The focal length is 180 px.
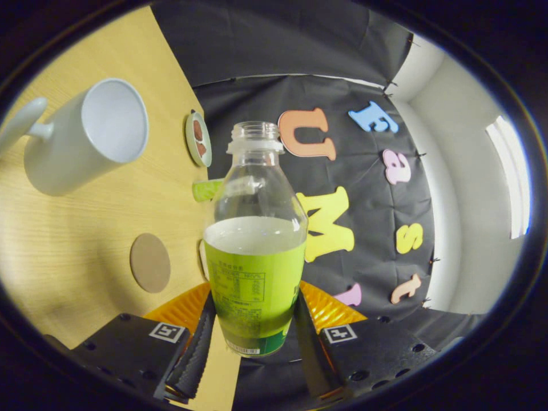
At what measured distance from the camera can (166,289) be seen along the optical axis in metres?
0.275

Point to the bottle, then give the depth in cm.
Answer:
[255, 245], 8.8 cm

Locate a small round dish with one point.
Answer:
[198, 138]

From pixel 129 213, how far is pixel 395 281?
4.077 feet

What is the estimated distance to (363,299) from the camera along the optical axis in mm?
780

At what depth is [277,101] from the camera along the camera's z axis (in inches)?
31.99

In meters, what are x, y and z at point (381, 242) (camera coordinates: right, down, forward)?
(0.582, 0.224, 0.851)

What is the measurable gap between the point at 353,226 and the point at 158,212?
0.822 metres

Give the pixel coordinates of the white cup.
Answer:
(84, 134)

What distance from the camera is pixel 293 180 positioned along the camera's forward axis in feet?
2.678

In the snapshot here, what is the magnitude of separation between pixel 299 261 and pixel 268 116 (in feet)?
2.884

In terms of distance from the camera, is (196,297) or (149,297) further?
(149,297)

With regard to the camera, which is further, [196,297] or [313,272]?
[313,272]

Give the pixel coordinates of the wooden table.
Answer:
[75, 251]

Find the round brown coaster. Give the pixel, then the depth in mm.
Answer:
[150, 263], 250 mm

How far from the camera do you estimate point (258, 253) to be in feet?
0.289

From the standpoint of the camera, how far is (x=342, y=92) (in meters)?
0.914

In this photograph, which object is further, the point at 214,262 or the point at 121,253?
the point at 121,253

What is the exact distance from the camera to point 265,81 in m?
0.803

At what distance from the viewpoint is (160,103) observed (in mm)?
360

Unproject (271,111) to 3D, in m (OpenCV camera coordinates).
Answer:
(-0.002, -0.540, 0.804)

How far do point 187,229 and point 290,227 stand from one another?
44.4 centimetres
